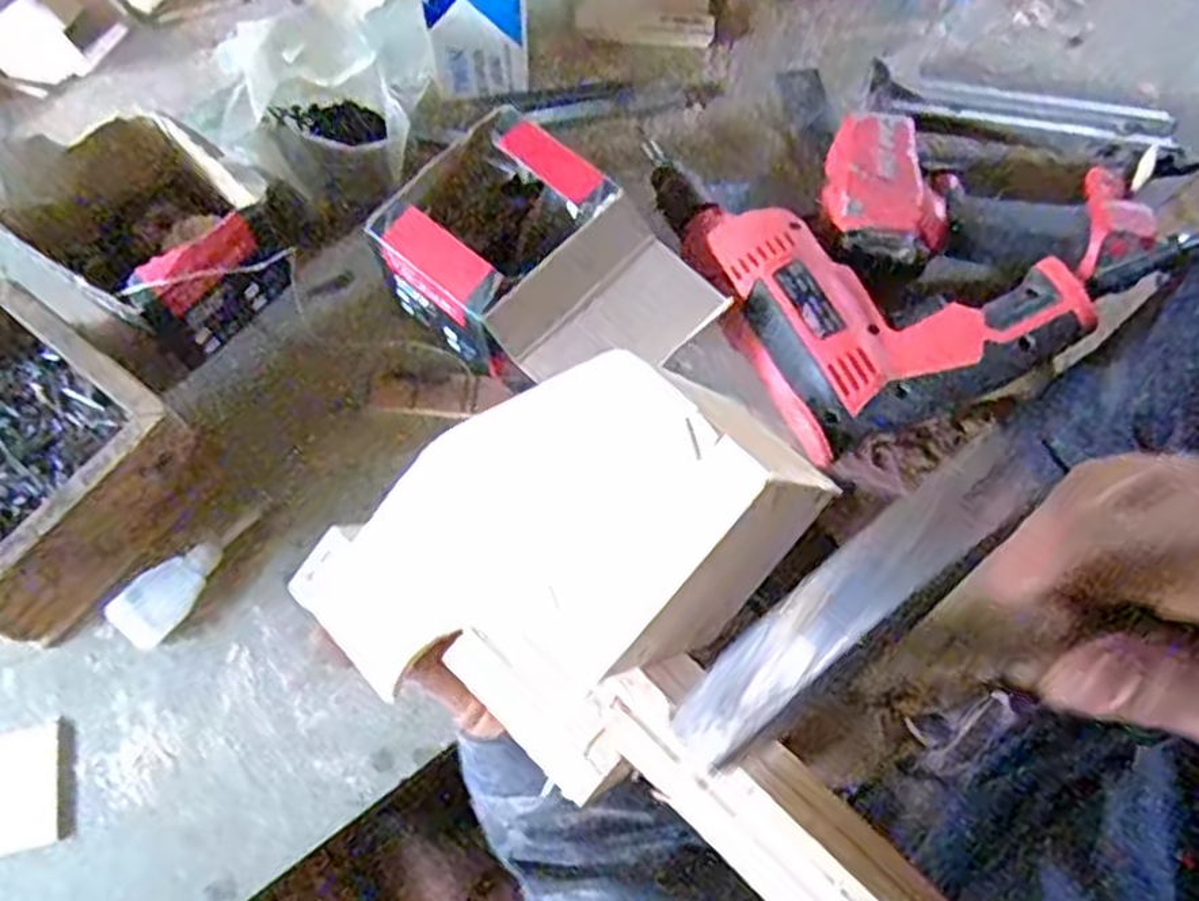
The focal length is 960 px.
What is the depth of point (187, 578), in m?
0.526
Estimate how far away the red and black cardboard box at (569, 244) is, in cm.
56.1
